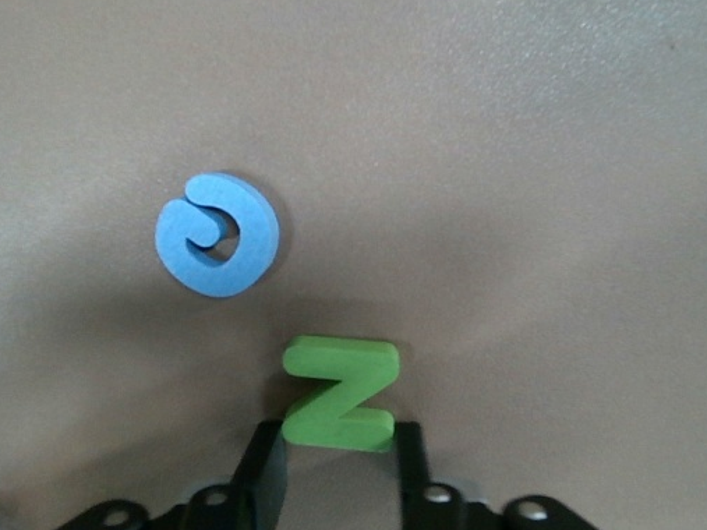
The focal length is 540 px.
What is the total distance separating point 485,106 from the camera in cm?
13.6

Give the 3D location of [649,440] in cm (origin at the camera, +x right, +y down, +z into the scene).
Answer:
(8.3, 4.9, 14.8)

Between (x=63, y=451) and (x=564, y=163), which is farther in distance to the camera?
(x=63, y=451)

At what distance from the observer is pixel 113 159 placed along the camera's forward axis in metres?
0.15

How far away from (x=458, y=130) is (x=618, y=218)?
4.8cm

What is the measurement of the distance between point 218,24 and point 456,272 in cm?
9.1

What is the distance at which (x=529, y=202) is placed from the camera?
139mm

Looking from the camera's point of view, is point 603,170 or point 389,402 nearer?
point 603,170

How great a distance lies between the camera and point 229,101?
14.4 cm

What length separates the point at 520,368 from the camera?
0.15 m

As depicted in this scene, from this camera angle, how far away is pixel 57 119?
15.1 centimetres

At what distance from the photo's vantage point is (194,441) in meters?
0.17

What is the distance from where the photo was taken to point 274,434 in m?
0.15

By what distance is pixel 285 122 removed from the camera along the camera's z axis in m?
0.14

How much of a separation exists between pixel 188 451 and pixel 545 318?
11.3 cm

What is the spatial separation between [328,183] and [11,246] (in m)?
0.10

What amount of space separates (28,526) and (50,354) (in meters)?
0.06

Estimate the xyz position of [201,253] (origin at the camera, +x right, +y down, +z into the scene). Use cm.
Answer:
(-4.1, -0.3, 14.8)

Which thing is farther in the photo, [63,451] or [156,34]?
[63,451]

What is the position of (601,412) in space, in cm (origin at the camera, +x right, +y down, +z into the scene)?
(6.9, 4.1, 14.8)

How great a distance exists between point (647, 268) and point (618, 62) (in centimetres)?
5.3
